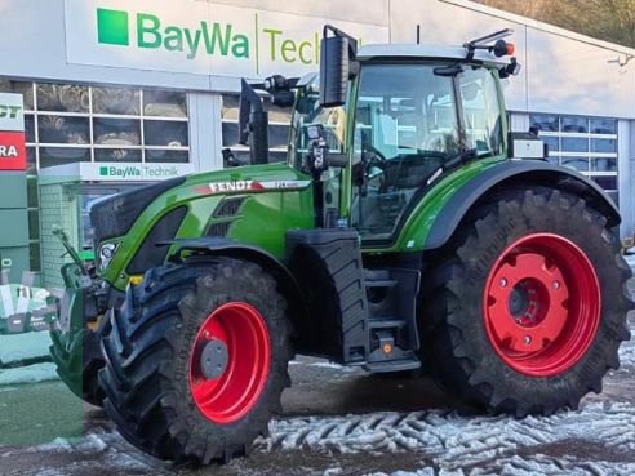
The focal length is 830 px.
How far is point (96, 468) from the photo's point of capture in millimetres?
4512

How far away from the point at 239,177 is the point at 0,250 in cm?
783

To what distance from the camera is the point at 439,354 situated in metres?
5.12

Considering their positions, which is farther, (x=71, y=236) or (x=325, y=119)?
(x=71, y=236)

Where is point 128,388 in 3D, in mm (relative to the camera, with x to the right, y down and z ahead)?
(-927, 740, 4038)

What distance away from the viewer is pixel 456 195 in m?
5.23

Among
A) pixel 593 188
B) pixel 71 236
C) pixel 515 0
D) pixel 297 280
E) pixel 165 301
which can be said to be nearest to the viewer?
pixel 165 301

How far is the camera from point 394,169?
18.1 ft

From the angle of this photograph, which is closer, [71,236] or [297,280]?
[297,280]

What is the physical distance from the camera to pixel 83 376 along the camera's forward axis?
5.19 metres

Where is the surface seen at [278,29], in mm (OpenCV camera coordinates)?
(-702, -3723, 14689)

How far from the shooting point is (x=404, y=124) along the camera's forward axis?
5553 mm

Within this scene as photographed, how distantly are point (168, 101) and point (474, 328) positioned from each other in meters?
9.73

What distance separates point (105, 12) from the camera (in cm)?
1260

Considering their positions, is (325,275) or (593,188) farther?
(593,188)

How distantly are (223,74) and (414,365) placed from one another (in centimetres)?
1001

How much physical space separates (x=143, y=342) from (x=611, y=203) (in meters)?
3.56

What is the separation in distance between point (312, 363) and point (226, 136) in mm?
7749

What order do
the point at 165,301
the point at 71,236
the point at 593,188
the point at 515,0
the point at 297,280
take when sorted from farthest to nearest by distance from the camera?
the point at 515,0
the point at 71,236
the point at 593,188
the point at 297,280
the point at 165,301

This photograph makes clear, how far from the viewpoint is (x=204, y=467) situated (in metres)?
4.34

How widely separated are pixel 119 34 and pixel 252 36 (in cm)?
252

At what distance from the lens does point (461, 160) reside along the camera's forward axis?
18.7 ft

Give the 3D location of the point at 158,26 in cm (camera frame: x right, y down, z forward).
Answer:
(-256, -339, 1320)
